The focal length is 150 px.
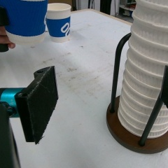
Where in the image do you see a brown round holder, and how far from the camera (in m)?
(131, 136), 0.198 m

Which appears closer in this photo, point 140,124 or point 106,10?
point 140,124

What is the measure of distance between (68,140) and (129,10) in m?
3.300

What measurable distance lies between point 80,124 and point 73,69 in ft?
0.485

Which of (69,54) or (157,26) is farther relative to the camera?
(69,54)

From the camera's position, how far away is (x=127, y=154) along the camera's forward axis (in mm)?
192

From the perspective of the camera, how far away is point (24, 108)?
7.3cm

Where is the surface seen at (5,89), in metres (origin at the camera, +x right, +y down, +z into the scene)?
(-0.044, 0.003, 0.090)

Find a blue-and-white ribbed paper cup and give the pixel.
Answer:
(26,17)

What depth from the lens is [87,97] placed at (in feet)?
0.900

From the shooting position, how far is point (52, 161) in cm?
19.2

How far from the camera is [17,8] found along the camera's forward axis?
21.0cm

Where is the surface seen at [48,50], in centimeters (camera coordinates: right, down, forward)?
(-9.4, -9.0, 41.9)

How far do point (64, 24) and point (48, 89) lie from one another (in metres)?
0.373

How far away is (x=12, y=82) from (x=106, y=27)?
38.0cm

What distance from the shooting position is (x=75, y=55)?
39.3 cm

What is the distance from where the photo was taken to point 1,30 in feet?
0.966

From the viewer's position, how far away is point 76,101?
270mm
